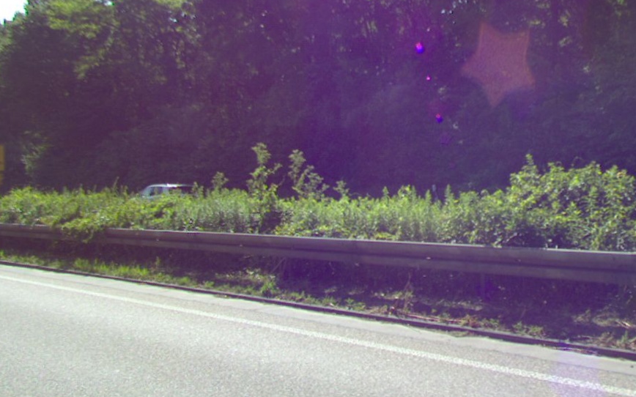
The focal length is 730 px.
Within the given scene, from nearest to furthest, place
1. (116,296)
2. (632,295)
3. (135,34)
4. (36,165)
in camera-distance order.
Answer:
(632,295) → (116,296) → (135,34) → (36,165)

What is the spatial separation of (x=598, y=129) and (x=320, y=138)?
14.8 metres

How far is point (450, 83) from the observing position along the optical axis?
115 feet

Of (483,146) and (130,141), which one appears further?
(130,141)

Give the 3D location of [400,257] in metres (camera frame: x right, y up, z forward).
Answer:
(1.02, -0.71, 8.95)

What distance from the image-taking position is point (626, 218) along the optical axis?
7854 mm

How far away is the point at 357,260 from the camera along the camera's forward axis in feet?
31.2

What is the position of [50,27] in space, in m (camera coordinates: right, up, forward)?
(-19.38, 12.38, 58.49)

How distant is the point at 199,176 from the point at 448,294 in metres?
38.2

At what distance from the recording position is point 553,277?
7148 millimetres

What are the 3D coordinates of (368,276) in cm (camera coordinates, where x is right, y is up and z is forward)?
(67, -99, 962)

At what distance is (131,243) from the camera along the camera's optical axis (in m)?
14.5

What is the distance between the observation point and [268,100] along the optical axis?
1737 inches

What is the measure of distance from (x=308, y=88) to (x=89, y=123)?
2784cm

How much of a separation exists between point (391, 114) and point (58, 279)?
1854 centimetres

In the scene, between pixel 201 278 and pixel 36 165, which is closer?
pixel 201 278

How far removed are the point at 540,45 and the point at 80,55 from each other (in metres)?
41.6

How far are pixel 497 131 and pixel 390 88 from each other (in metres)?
8.80

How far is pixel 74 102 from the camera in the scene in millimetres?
62053

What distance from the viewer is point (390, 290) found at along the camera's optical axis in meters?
9.49

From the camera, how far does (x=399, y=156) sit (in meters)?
32.7

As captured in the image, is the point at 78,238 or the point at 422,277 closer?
the point at 422,277

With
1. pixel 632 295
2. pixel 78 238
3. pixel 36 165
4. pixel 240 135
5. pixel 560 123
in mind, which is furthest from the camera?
pixel 36 165
